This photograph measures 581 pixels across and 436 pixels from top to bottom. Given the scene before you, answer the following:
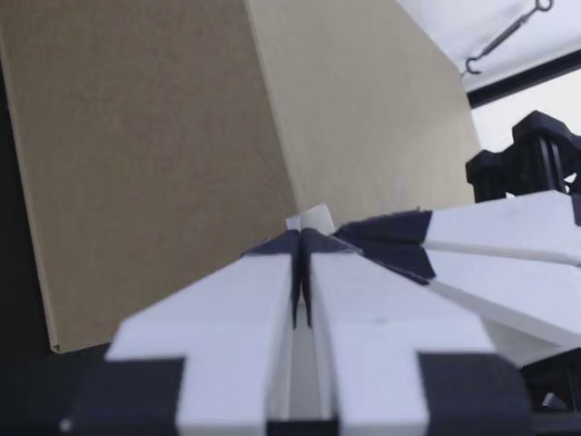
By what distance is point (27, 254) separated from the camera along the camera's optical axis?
0.751 ft

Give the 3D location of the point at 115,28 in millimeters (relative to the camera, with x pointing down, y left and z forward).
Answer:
(-69, 71, 212)

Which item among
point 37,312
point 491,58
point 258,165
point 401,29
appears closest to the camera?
point 258,165

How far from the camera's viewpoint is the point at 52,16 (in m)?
0.230

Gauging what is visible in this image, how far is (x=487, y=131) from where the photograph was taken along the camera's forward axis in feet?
2.387

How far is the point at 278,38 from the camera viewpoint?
198 millimetres

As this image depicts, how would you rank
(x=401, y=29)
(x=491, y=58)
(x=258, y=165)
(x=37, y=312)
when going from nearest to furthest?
1. (x=258, y=165)
2. (x=37, y=312)
3. (x=401, y=29)
4. (x=491, y=58)

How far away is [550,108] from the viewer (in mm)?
693

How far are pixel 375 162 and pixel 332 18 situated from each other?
0.222 feet

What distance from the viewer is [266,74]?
0.597 feet

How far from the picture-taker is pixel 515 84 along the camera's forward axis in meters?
0.675

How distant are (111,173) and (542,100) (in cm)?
60.8

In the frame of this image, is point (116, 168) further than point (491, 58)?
No

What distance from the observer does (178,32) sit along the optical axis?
0.648ft

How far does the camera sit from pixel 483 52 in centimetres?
60.5

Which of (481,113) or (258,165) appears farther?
(481,113)

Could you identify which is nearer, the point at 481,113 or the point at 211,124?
the point at 211,124

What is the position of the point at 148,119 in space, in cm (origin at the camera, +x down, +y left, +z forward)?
(-3.4, 5.6, 20.4)

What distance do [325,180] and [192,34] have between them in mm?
66

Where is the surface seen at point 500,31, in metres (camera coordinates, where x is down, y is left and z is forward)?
(-0.182, -0.191, 0.574)

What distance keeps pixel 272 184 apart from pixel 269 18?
0.060 m

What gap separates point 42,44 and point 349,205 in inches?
5.53

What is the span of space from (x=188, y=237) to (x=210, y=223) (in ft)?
0.035
